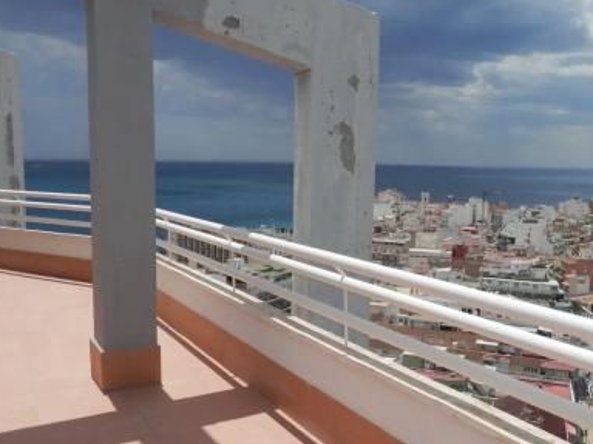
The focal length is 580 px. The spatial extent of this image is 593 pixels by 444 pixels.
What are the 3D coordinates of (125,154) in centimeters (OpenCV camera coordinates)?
(-121, -47, 424)

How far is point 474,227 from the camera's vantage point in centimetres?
1983

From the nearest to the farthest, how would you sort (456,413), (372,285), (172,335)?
1. (456,413)
2. (372,285)
3. (172,335)

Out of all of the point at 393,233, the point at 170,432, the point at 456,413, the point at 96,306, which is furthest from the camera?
the point at 393,233

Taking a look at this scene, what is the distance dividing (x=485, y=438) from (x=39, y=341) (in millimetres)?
4761

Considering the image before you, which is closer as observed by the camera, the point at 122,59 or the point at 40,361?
the point at 122,59

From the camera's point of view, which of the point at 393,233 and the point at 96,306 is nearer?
the point at 96,306

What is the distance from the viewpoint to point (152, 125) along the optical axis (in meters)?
4.31

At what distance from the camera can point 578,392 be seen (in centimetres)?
243

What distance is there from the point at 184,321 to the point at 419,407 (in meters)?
3.48

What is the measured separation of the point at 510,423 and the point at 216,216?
62.6 meters

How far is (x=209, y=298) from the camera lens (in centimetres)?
518

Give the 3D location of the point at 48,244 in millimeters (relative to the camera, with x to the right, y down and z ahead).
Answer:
(-3679, 348, 8852)

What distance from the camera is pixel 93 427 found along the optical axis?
3849 mm

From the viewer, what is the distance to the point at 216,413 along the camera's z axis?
4010 millimetres

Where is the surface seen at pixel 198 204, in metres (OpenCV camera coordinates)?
(-12.58, -2.20, 76.08)

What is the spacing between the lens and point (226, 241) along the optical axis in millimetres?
4837

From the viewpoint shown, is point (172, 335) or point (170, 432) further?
point (172, 335)

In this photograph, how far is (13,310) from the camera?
6.92m

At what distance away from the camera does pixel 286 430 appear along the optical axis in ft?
12.2

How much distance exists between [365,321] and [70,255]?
676cm

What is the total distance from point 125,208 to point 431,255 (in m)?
2.85

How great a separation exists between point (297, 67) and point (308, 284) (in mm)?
1949
